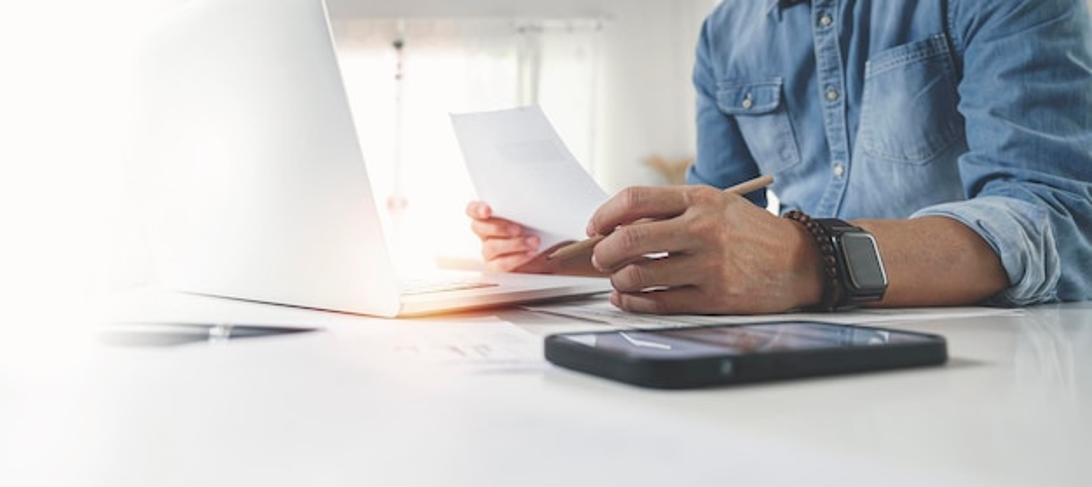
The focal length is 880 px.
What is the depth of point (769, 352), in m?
0.355
